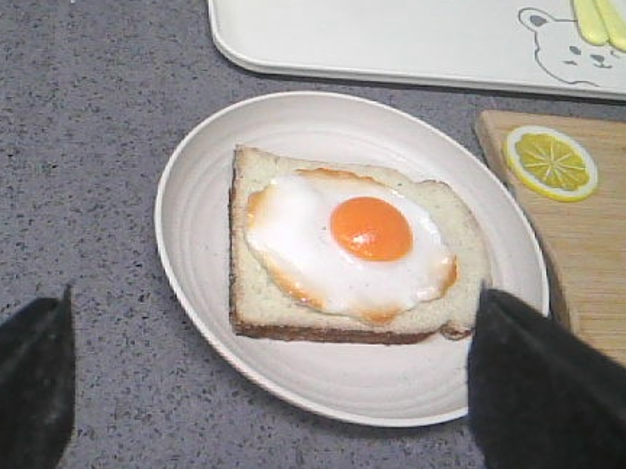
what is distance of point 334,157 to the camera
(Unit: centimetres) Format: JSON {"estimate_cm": 41.0}
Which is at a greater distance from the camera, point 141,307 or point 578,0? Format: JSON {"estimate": "point 578,0"}
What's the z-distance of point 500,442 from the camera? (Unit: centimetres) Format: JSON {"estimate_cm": 10.1}
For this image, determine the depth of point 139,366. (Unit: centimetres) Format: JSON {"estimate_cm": 31.0}
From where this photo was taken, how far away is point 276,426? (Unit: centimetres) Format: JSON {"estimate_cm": 31.2}
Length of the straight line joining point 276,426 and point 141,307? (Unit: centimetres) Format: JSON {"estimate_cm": 8.0}
